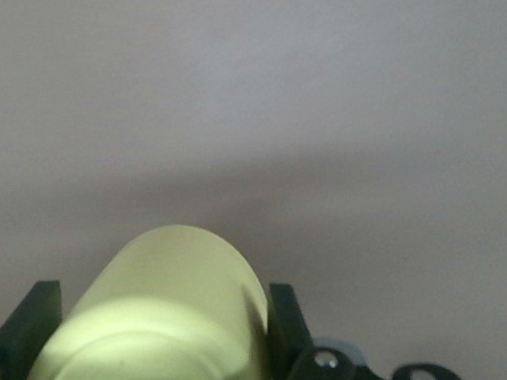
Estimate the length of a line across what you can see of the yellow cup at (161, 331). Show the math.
True size: about 5.5 cm
Opposite edges: (57, 331), (265, 331)
Apparent size = 265 - 57 = 208 px
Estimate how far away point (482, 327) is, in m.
0.384
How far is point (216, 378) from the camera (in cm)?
11.6
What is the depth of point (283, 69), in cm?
39.5
